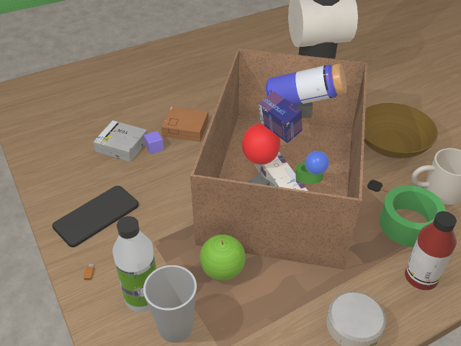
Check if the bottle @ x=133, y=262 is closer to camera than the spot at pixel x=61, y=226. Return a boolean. True
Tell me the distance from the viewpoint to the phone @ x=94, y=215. Approximately 97.5 centimetres
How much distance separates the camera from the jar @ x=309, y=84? Approximately 96.5 centimetres
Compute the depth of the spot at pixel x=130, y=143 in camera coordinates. Approximately 109.0 centimetres
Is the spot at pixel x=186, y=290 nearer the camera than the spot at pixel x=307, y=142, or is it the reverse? The spot at pixel x=186, y=290
